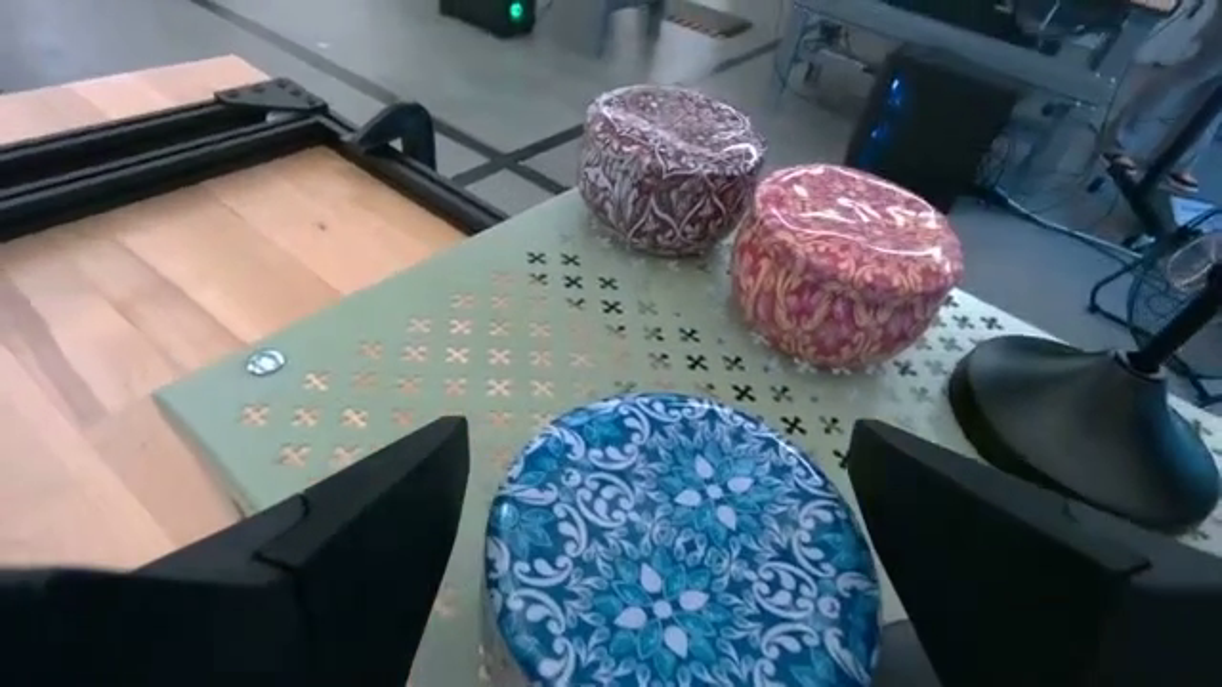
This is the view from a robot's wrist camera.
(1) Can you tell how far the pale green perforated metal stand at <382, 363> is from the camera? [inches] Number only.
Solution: 6.4
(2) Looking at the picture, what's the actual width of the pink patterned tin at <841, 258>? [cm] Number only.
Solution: 6.0
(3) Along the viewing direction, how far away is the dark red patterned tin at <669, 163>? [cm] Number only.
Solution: 18.8
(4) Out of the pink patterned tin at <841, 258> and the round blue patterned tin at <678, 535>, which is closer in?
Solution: round blue patterned tin
